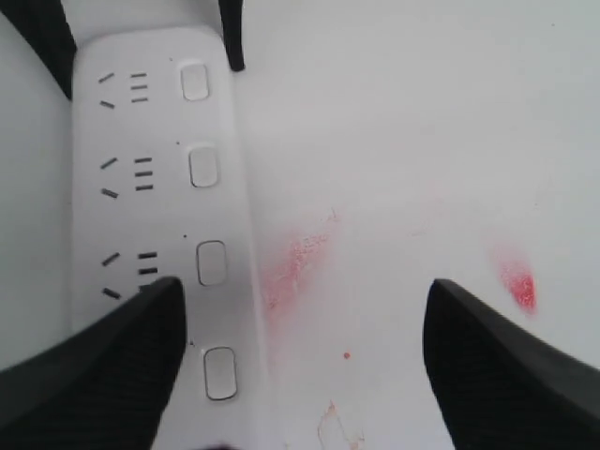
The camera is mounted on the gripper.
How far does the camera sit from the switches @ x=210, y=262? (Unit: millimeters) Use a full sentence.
In camera coordinates, the switches @ x=210, y=262 has a depth of 188mm.
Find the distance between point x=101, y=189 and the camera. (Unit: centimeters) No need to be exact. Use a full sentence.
In this image, the depth of point x=101, y=189 is roughly 19cm.
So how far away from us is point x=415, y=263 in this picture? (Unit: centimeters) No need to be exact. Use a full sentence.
The z-distance from the camera to point x=415, y=263 is 22cm.
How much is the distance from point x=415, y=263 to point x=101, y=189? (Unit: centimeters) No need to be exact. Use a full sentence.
The actual distance between point x=415, y=263 and point x=101, y=189 is close to 14cm.
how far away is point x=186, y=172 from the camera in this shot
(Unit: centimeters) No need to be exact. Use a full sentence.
The distance between the lens and point x=186, y=172 is 20cm.
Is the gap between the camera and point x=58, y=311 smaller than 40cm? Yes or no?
Yes.
